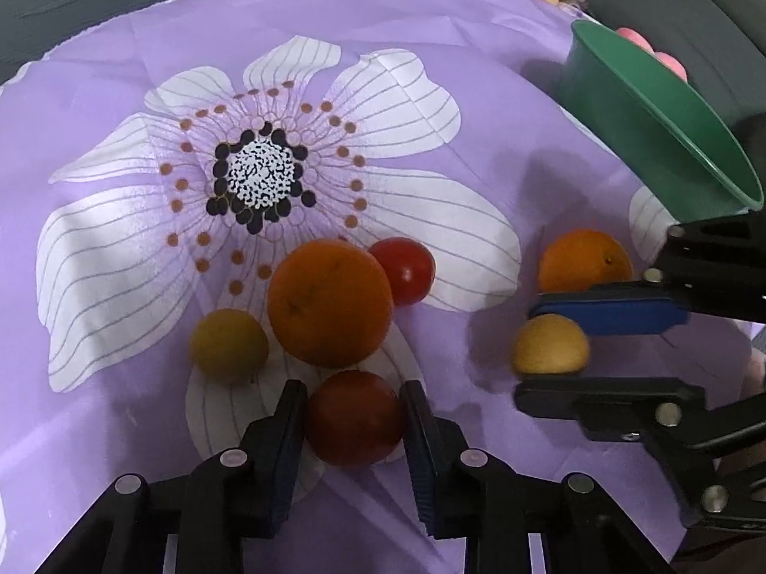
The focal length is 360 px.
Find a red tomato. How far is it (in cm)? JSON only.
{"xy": [407, 262], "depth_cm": 13.2}
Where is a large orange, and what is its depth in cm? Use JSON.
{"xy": [329, 301], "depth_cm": 10.6}
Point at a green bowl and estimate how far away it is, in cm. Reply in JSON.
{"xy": [616, 89], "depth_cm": 14.7}
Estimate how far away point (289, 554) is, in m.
0.090
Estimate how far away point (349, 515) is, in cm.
10.4
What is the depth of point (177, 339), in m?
0.119
